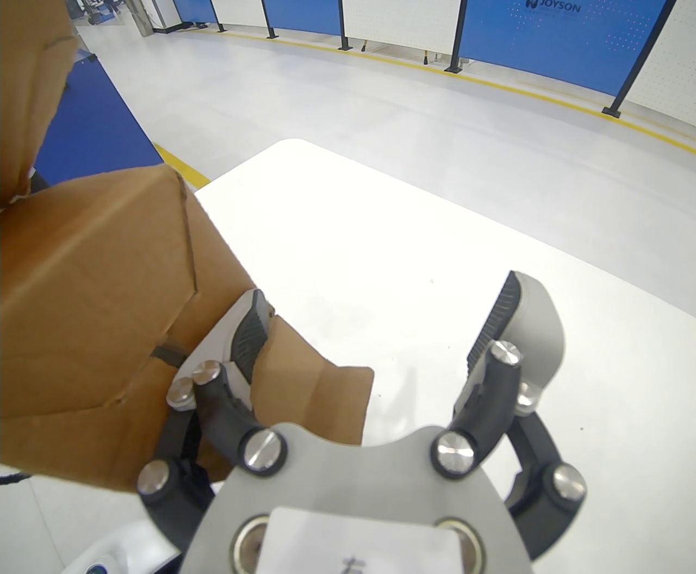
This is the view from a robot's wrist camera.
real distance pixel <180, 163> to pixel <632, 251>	289 cm
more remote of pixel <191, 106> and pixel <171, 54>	pixel <171, 54>
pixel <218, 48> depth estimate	351 cm
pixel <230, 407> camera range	7 cm
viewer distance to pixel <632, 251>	128 cm
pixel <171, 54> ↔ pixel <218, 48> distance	72 cm
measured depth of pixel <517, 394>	7 cm
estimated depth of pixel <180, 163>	190 cm
